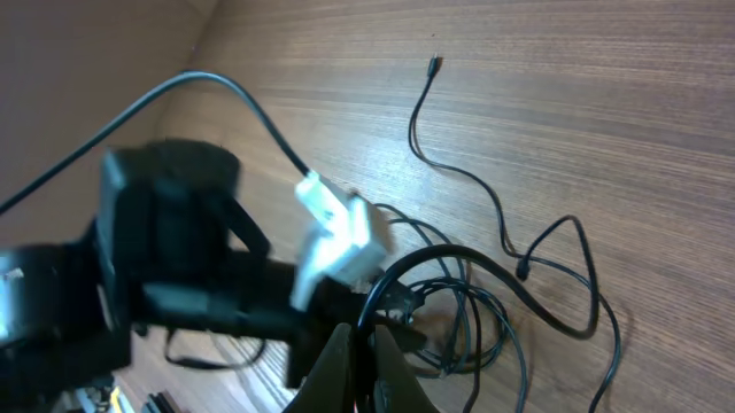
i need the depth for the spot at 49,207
27 inches
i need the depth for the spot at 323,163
19 inches
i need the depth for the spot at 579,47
14 inches
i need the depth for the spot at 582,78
14 inches
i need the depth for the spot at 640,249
11 inches
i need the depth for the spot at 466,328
13 inches
